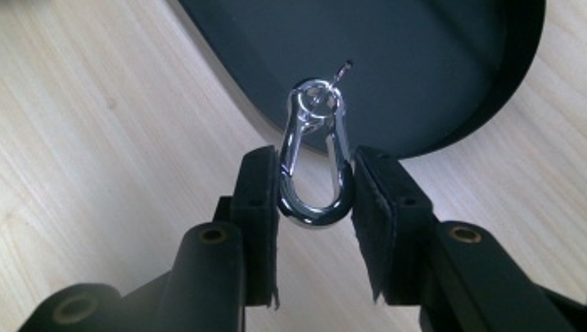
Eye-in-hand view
1. What depth does the camera see the surface at column 410, row 120 at? Answer in centimetres.
19.7 cm.
2. I'm trying to tell which is farther from the camera, the surface at column 226, row 174 or the surface at column 371, row 230.
The surface at column 226, row 174.
3. Along the viewing direction, how far away is the surface at column 149, row 278? Answer in centimetres.
19.4 cm.
4. Need depth of the surface at column 550, row 91 from the camera. Answer in centimetres.
19.8 cm.
5. what depth is the surface at column 139, row 221 at
Answer in centimetres.
19.5 cm.
6. Give me the depth of the surface at column 370, row 10. Answer in centimetres.
19.8 cm.
